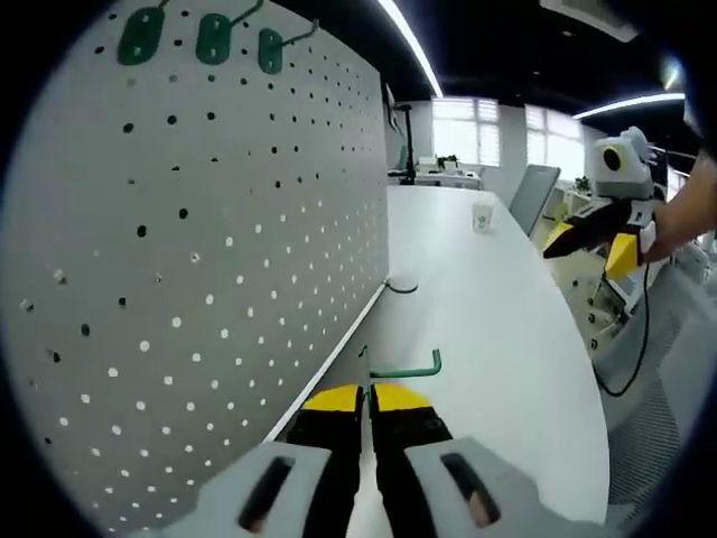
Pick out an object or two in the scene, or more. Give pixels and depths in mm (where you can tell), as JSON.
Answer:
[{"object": "pegboard", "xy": [224, 280], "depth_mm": 128}, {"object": "green hook", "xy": [406, 373]}]

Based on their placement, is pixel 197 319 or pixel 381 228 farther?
pixel 381 228

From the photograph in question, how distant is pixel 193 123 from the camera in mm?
83

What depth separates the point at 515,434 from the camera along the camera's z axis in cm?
15.3

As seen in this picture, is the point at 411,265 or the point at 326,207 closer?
the point at 326,207

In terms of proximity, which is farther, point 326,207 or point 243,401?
point 326,207

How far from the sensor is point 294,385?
0.678 ft

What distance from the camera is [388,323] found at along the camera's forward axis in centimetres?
33.3

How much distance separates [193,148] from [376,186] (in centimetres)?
27.2

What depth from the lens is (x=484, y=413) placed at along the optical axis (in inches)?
7.33

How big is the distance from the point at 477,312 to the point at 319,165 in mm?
302

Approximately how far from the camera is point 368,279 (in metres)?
0.348

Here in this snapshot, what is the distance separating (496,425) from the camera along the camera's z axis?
169 millimetres

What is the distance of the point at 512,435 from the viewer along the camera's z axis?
154 millimetres

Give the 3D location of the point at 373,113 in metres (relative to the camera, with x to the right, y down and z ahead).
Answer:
(0.016, -0.227, 0.280)

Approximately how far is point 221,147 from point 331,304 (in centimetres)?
19.2

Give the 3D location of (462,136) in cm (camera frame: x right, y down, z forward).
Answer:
(230.0, -317.2, 442.7)

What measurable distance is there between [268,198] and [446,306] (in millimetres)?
305
